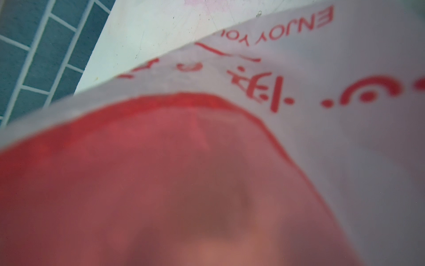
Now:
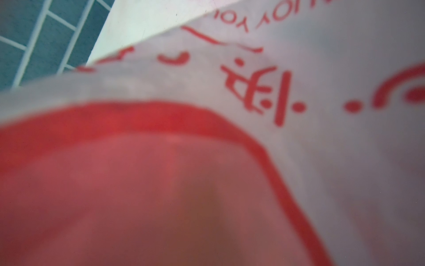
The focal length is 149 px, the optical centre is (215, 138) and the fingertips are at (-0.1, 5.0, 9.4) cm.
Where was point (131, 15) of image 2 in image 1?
[130, 17]
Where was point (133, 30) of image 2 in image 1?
[133, 32]
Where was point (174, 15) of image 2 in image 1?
[171, 18]
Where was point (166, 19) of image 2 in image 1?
[164, 22]
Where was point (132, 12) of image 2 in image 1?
[131, 15]
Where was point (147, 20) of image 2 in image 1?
[146, 23]
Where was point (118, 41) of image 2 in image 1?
[119, 42]
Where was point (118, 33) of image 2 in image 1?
[118, 34]
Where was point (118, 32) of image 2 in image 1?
[118, 34]
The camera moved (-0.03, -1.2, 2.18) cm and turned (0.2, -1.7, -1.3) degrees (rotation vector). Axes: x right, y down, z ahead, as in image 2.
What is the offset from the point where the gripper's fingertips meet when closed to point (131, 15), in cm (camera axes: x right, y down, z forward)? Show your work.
Same point in image 1: (130, 17)
Lens distortion: small
Corrected for the turn = (130, 17) rotated by (-0.2, 1.7, 1.3) degrees = (139, 18)
Disparity in x = 139 - 131 = 8 px, too small to triangulate
Depth ≈ 20.8 cm
Right of the camera ≈ -11.8 cm
Down from the camera ≈ -16.1 cm
Offset = (right, down, depth) - fingertips = (-11.8, -16.1, 20.8) - (-0.1, 5.0, 9.4) = (-11.7, -21.1, 11.4) cm
Would closing now pinch that exact spot? no
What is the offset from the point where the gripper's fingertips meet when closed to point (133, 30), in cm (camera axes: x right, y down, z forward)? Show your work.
Same point in image 1: (133, 32)
Lens distortion: small
Corrected for the turn = (133, 32) rotated by (-0.2, 1.7, 1.3) degrees = (141, 33)
Disparity in x = 141 - 133 = 8 px, too small to triangulate
Depth ≈ 20.2 cm
Right of the camera ≈ -11.1 cm
Down from the camera ≈ -13.7 cm
Offset = (right, down, depth) - fingertips = (-11.1, -13.7, 20.2) - (-0.1, 5.0, 9.4) = (-11.0, -18.7, 10.8) cm
Would closing now pinch that exact spot? no
